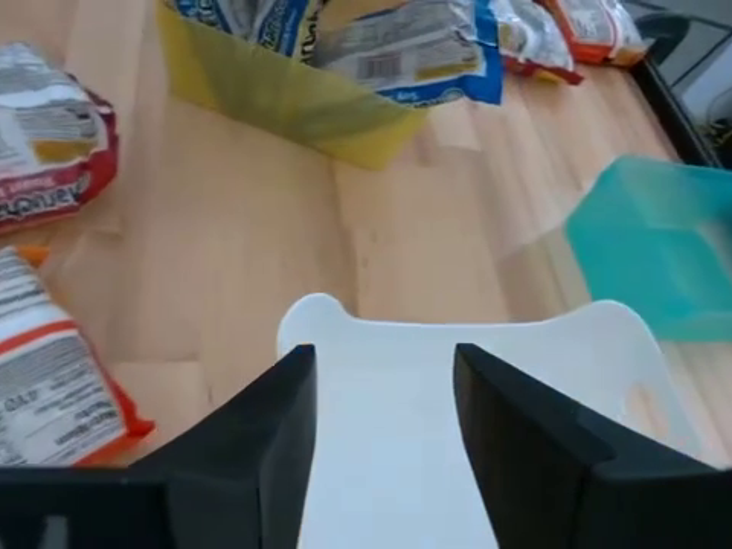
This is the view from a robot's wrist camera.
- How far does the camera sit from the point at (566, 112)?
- 50.4 cm.
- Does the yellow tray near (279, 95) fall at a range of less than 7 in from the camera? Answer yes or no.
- No.
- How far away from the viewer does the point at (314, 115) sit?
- 32.8 cm.
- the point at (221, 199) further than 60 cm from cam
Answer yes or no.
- No.
